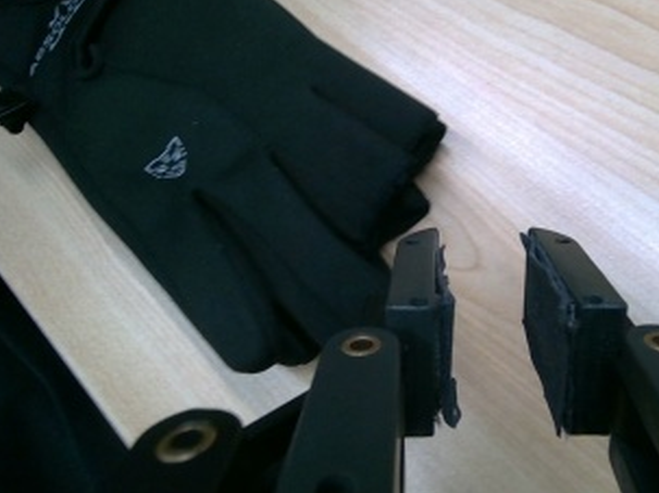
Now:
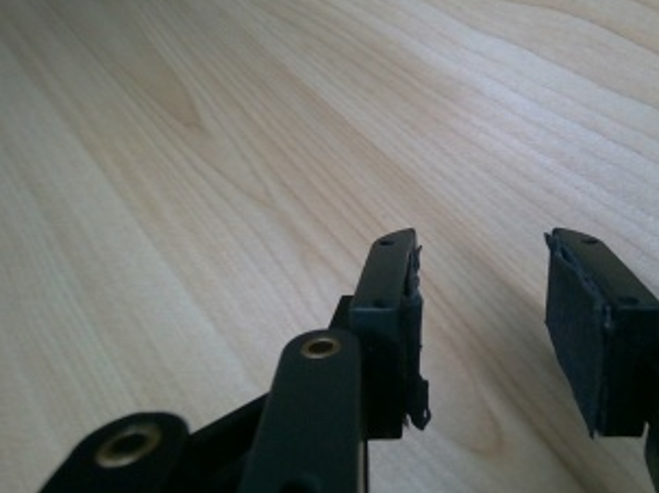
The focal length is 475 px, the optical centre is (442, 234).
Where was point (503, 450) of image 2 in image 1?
hidden
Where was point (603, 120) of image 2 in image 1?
[628, 87]
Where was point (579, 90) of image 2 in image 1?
[607, 62]
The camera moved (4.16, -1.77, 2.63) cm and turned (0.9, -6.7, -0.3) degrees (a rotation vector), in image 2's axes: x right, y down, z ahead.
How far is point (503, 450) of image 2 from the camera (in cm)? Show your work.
Match in image 1: hidden, so can't triangulate
Depth: about 11.4 cm
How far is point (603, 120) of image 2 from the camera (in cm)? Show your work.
Match in image 1: (628, 87)
Lens distortion: small
Corrected for the turn = (628, 87) rotated by (-0.9, 6.7, 0.3) degrees = (695, 88)
Shift in x = 695 - 603 = 92 px
Pixels from centre = 695 - 442 = 253 px
Depth = (focal length * move right - pixels from centre * move ahead) / shift = (475 * 4.16 - 253 * 2.63) / 92 = (1976 - 665.39) / 92 = 1310.61 / 92 = 14.2 cm
